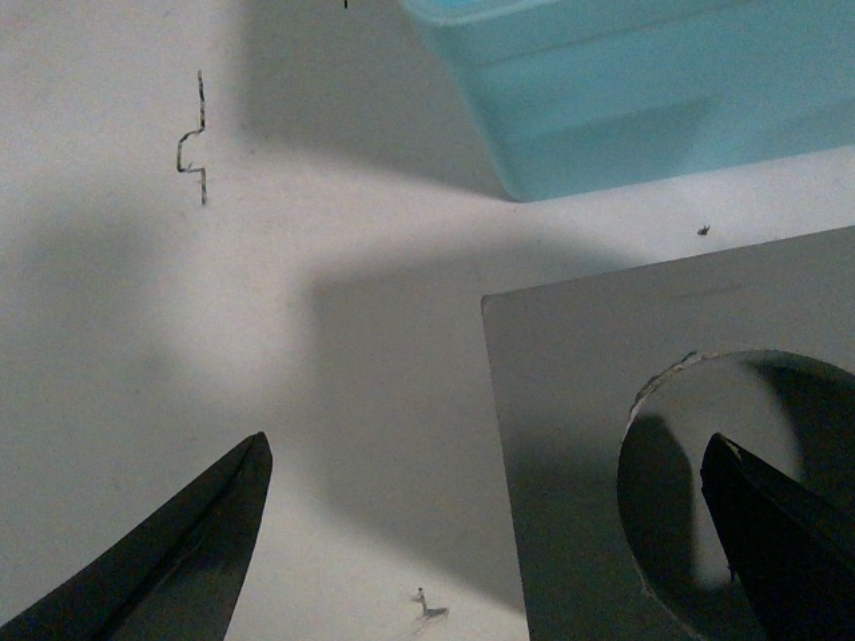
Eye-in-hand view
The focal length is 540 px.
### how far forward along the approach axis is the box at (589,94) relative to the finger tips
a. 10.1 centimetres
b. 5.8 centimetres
b. 5.8 centimetres

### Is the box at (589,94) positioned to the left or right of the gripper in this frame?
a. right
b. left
a. right

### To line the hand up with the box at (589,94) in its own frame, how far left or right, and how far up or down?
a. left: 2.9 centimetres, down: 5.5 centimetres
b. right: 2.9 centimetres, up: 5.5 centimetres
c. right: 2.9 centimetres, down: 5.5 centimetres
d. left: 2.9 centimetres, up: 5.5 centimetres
b. right: 2.9 centimetres, up: 5.5 centimetres

